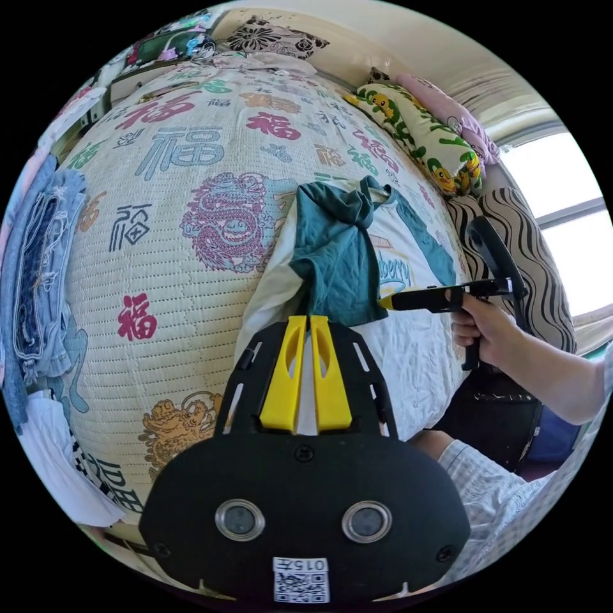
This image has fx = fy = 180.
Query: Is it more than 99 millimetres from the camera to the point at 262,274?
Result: yes
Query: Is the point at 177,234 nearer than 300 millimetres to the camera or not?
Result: yes
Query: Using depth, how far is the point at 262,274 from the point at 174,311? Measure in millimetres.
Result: ~97 millimetres
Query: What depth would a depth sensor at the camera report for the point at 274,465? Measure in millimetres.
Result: ~42 millimetres
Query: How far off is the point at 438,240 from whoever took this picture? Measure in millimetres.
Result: ~468 millimetres
